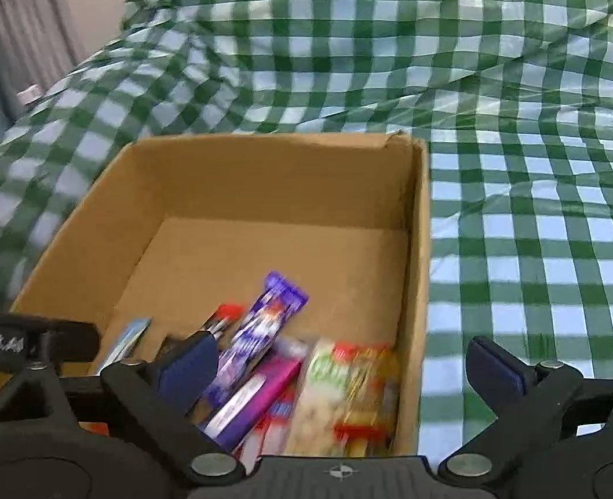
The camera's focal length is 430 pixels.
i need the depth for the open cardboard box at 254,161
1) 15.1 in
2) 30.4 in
1
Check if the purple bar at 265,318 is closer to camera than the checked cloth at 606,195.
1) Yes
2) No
1
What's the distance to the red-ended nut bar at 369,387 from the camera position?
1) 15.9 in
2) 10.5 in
2
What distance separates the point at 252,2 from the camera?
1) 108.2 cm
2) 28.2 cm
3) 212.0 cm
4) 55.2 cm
4
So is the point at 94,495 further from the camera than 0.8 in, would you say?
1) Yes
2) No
1
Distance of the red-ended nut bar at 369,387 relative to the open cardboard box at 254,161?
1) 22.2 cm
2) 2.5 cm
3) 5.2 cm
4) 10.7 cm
1
